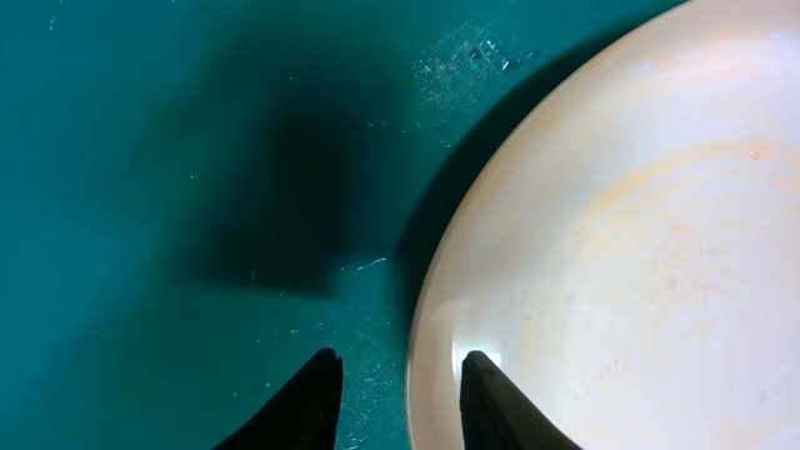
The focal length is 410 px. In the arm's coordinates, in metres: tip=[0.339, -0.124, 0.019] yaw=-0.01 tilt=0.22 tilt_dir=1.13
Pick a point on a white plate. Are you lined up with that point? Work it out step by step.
White plate: pixel (615, 270)
Spot straight below the gripper: (390, 320)
Error right in the picture ≈ 0.065 m
Error up in the picture ≈ 0.016 m
Picture right, in the arm's axes = (cos(yaw), sin(yaw)) = (cos(-0.01), sin(-0.01)) = (1.000, -0.010)
Picture up, in the arm's axes = (-sin(yaw), cos(yaw)) = (0.010, 1.000)
Move = error right · picture right + error up · picture up = 0.065 · (1.000, -0.010) + 0.016 · (0.010, 1.000) = (0.065, 0.015) m
Target = tip + move = (0.339, -0.124) + (0.065, 0.015) = (0.404, -0.109) m
Length of the move = √(0.065² + 0.015²) = 0.067 m
Lined up (within 0.02 m)? 0.067 ≥ 0.02, so no
